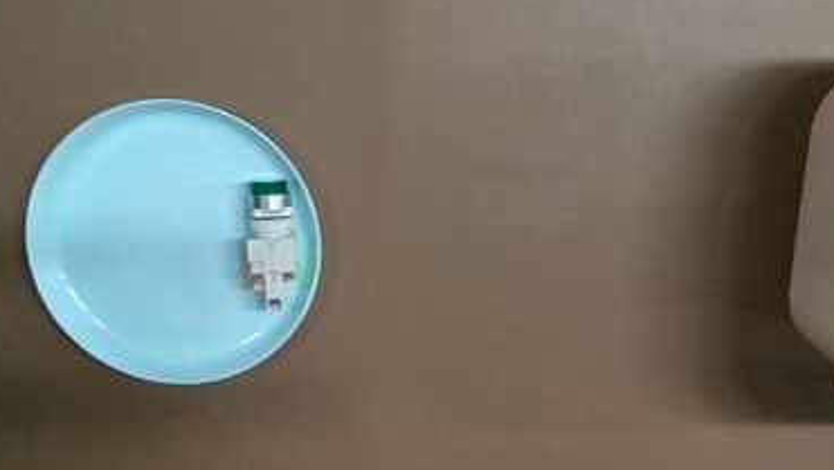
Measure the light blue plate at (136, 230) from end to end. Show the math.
Actual size ≈ 18.6 cm
Endpoints: (25, 241), (320, 241)
Size in the image = 320 - 25 = 295 px
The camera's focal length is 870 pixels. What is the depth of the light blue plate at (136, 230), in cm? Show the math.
Depth = focal length · actual size / size in the image = 870 · 18.6 / 295 = 54.9 cm
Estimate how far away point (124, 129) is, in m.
0.55
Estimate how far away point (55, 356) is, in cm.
58.7
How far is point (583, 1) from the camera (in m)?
0.56
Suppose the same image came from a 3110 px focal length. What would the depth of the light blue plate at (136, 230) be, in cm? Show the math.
Depth = focal length · actual size / size in the image = 3110 · 18.6 / 295 = 196.1 cm
